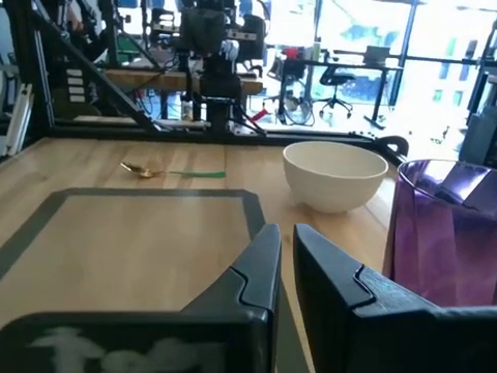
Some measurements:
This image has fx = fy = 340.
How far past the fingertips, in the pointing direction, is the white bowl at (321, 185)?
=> Depth-wise, along the approach, the white bowl at (321, 185) lies in front of the fingers by 323 millimetres.
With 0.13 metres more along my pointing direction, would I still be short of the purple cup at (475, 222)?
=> no
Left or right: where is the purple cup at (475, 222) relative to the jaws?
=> With respect to the fingers, the purple cup at (475, 222) is located on the right.
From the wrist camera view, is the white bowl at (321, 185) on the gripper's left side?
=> no
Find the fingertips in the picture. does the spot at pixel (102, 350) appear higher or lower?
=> In the picture, the spot at pixel (102, 350) appears lower than the fingertips.
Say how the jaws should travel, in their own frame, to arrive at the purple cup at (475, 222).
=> Measured from the fingertips in the gripper frame, the purple cup at (475, 222) lies 98 millimetres right, 22 millimetres down and 57 millimetres forward.
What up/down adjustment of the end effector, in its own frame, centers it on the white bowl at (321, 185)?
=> The TCP, moving up or down in gripper coordinates to center on the white bowl at (321, 185), needs to go 103 millimetres down.
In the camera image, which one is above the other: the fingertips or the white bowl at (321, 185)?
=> The white bowl at (321, 185) appears above the fingertips in the camera image.
